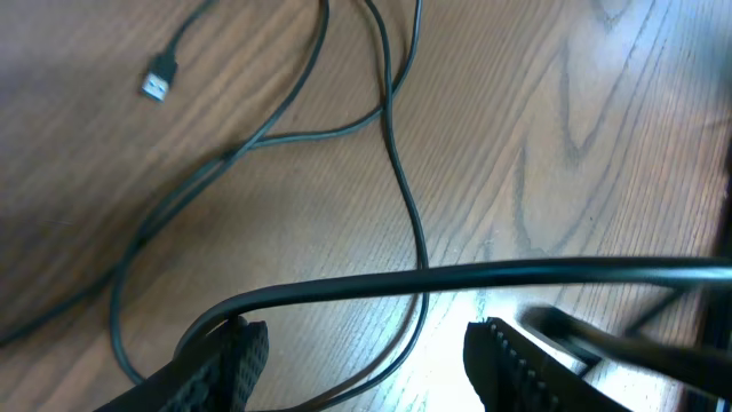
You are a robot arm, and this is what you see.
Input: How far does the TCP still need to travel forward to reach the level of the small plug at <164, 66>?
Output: Roughly 0.186 metres ahead of the tips.
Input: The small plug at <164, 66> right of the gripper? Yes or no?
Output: No
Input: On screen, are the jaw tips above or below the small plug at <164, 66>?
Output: The jaw tips appear below the small plug at <164, 66> in the photo.
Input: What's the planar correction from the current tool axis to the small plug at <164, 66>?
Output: Move 0.134 metres to the left and 0.048 metres up.
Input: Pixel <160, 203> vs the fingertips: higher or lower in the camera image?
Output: In the camera image, pixel <160, 203> appears higher than the fingertips.
